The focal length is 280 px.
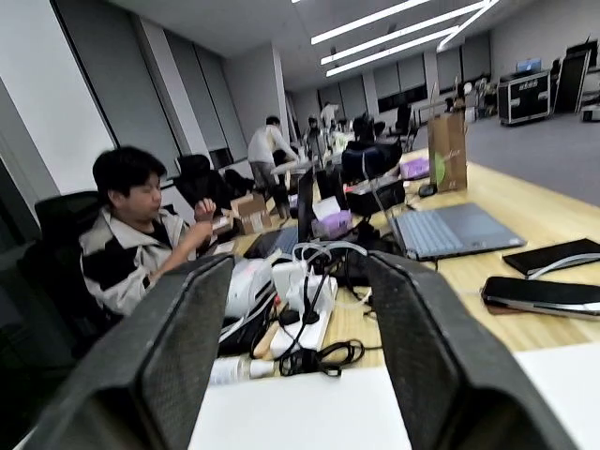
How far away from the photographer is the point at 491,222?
2.443ft

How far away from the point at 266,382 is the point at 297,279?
7.55 inches

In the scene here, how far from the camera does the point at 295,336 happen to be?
1.655 feet

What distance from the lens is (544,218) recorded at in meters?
0.708

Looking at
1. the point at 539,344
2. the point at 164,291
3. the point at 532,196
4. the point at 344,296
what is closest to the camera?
the point at 164,291

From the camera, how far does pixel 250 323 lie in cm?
58.1

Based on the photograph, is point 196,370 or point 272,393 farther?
point 272,393

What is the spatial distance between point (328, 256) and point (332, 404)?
1.027ft

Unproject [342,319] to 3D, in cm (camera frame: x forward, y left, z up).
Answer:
(56.0, -8.4, -15.2)

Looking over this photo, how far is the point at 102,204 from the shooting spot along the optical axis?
90.6 cm

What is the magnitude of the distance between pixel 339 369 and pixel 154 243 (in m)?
0.820

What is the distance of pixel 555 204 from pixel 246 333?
86.2cm

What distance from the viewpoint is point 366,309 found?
566 millimetres

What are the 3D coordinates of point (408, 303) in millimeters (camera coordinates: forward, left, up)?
(68, -26, -15)

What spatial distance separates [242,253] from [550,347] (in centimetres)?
88.8

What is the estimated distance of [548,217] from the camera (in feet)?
2.337

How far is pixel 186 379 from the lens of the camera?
0.066 meters

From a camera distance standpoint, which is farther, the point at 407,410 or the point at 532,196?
the point at 532,196

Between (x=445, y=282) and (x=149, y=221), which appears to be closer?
(x=445, y=282)

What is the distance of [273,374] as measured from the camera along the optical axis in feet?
1.534

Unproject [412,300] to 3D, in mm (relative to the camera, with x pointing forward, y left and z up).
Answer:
(67, -26, -14)

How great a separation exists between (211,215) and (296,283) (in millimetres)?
583

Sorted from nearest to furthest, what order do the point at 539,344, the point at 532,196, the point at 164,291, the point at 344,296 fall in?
the point at 164,291
the point at 539,344
the point at 344,296
the point at 532,196
